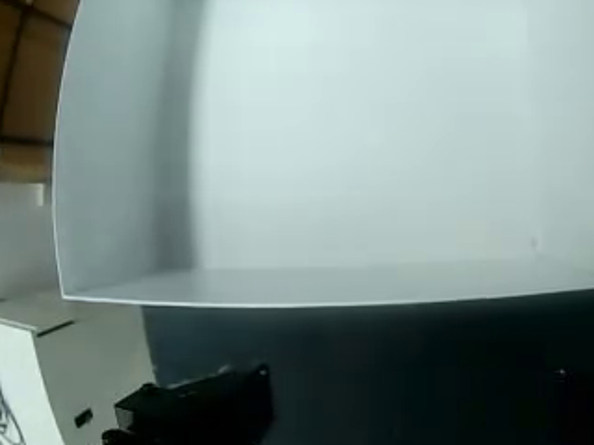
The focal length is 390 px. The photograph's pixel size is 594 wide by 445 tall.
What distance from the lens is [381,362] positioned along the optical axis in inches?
13.31

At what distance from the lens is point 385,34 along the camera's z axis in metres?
0.327

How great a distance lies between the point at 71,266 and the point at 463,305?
33.2 centimetres

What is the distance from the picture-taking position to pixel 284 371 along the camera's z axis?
0.361 metres

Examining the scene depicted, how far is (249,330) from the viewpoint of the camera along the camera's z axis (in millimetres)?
369

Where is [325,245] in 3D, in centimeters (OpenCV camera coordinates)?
(2.5, 2.0, 34.5)

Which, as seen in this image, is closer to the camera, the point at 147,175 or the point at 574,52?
the point at 574,52

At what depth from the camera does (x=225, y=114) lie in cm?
36.6

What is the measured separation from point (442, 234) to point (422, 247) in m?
0.021

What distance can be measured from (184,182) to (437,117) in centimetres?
24.5

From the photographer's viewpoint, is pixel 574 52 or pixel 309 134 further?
pixel 309 134

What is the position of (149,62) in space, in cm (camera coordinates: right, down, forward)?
(-15.9, -15.8, 36.1)

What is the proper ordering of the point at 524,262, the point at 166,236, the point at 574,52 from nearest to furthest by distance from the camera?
the point at 574,52, the point at 524,262, the point at 166,236

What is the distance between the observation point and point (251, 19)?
35.8 centimetres

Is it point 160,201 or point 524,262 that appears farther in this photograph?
point 160,201

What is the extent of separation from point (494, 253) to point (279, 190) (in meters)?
0.199

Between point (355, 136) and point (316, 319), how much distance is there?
168 mm

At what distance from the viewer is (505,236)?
306mm

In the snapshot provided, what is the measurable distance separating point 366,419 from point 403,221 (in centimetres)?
19.6

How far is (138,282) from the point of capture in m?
0.335

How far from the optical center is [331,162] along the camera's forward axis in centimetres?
34.2

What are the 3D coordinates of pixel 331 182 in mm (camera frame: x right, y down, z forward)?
(30, -35, 342)

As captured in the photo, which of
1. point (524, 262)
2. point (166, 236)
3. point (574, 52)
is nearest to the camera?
point (574, 52)
